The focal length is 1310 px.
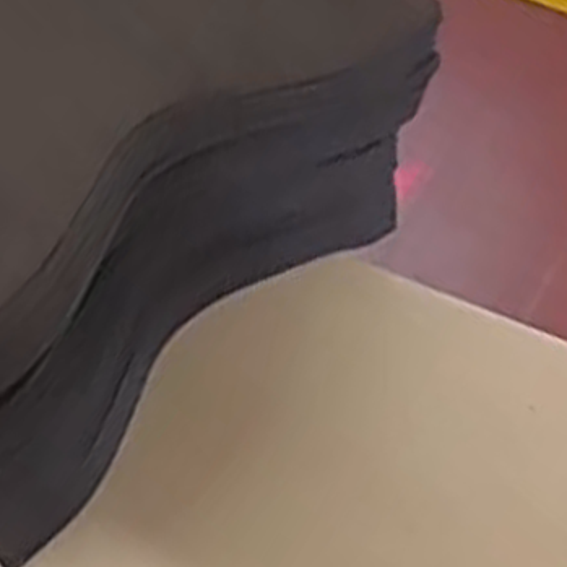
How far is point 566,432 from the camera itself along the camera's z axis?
0.52 metres

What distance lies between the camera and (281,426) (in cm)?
51.5

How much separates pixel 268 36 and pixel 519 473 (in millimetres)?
193

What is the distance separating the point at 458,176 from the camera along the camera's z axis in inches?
68.87

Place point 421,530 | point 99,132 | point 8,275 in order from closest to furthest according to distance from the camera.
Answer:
point 8,275 < point 99,132 < point 421,530

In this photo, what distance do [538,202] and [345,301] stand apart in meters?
1.26

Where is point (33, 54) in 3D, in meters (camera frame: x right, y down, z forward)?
(-0.088, -0.080, 0.452)

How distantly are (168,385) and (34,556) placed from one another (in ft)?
0.27

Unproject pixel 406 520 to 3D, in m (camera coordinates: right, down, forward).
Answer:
(0.046, 0.089, 0.498)

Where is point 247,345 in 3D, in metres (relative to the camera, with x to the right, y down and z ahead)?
(-0.014, 0.025, 0.534)

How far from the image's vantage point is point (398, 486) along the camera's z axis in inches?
19.88

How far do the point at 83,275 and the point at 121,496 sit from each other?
0.10 m

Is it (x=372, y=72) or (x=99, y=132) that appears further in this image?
(x=372, y=72)

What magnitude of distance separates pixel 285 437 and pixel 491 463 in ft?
0.26

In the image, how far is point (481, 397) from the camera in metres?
0.53

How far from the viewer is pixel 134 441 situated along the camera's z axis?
0.50 m

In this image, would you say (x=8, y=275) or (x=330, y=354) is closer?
(x=8, y=275)

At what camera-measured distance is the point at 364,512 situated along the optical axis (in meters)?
0.50

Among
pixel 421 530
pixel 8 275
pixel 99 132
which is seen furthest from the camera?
pixel 421 530

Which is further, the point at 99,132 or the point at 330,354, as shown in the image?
the point at 330,354

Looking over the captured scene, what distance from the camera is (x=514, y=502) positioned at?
0.50m

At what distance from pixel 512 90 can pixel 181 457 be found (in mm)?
1435

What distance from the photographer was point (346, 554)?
48.7cm
